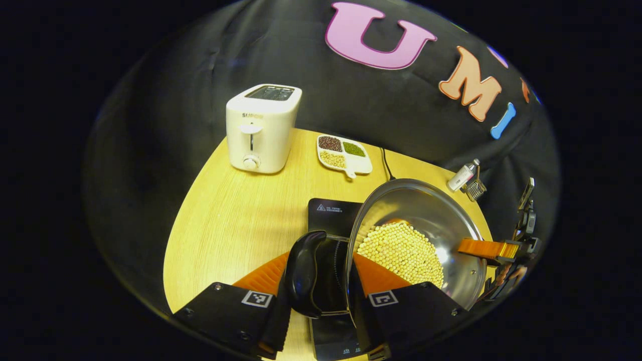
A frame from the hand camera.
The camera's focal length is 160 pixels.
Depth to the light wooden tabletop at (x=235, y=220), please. Its depth is about 9.2 inches.
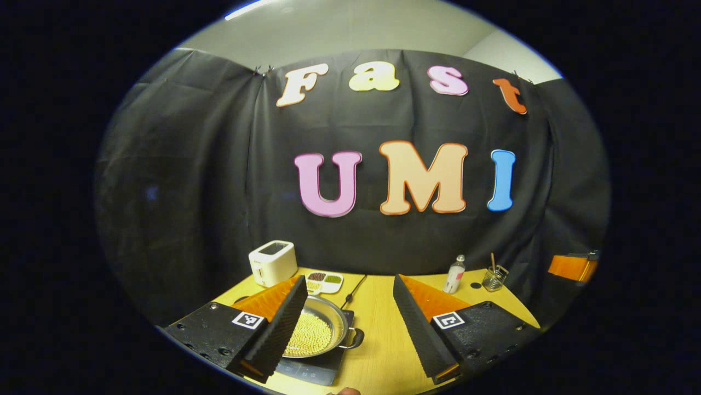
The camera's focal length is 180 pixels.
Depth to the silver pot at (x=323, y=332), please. Its depth is about 12.8 inches.
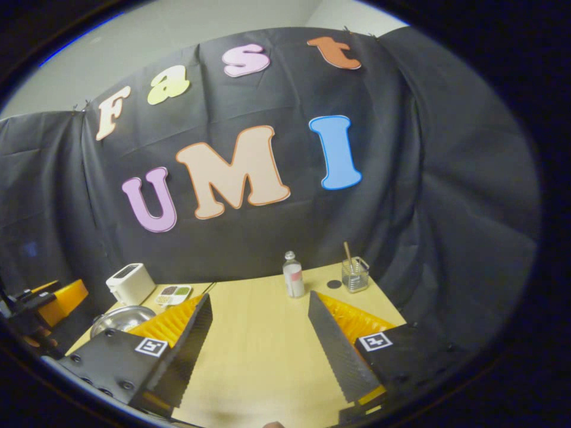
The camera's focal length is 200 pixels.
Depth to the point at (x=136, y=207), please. Its depth is about 26.2 inches.
